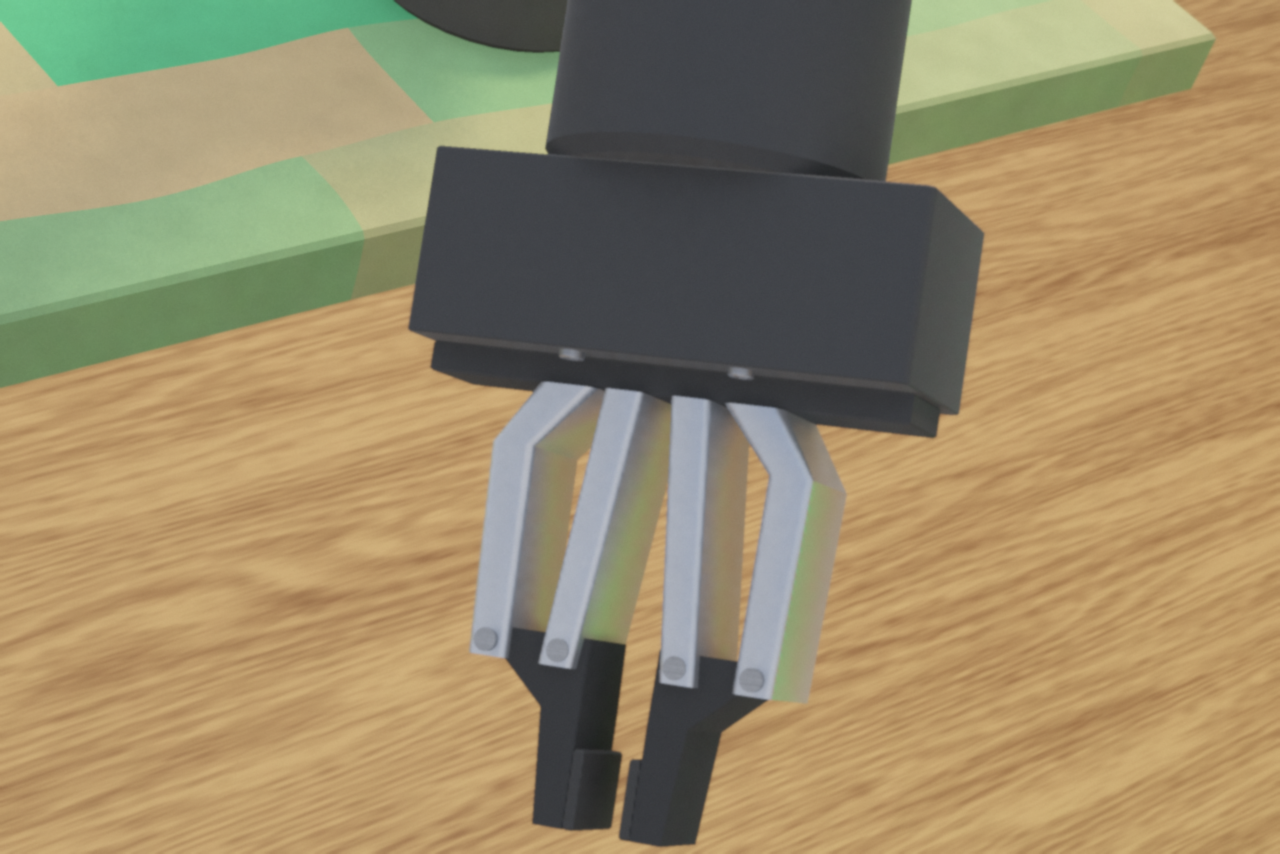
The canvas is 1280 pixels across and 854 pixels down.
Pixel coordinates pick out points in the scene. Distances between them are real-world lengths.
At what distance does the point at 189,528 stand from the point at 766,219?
5.027 ft

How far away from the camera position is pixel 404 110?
2.878ft

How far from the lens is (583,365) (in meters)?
0.492

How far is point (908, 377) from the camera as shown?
460 mm

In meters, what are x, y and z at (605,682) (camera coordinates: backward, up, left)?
(-0.494, -0.049, 0.007)

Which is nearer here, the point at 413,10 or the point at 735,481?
the point at 735,481

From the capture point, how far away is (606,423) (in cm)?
48.6

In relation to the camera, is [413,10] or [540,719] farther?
[413,10]

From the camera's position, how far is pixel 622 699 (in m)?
1.945

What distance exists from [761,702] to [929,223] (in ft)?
0.321

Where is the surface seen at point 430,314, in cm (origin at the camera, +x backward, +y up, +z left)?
(-49.2, 2.2, 4.0)

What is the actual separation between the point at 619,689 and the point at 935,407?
83 mm

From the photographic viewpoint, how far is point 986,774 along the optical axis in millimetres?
1991

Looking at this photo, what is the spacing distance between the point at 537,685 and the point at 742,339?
0.253 feet

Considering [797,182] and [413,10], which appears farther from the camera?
[413,10]

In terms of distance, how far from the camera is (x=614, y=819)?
1.855m

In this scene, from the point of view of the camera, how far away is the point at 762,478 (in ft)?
7.153

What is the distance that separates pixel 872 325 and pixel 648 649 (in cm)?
154.2

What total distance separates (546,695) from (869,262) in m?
0.102

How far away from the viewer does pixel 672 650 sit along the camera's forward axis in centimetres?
47.5

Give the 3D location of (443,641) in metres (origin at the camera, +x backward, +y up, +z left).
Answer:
(-1.939, -0.162, 0.148)
